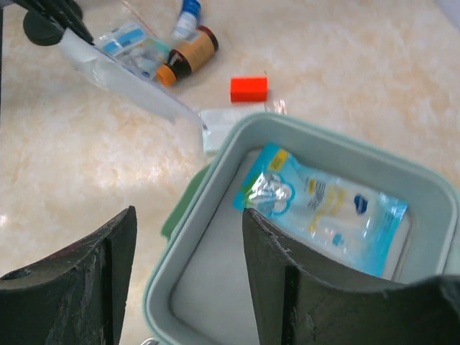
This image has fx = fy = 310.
> In photo terms, if a rope tied to the teal packet at (339, 215) is pulled rightwards, does the teal packet at (339, 215) move toward the centre or away from the centre?
away from the centre
> To move the view from the teal packet at (339, 215) over to the orange-red block at (249, 86), should the frame pan left or right?
left
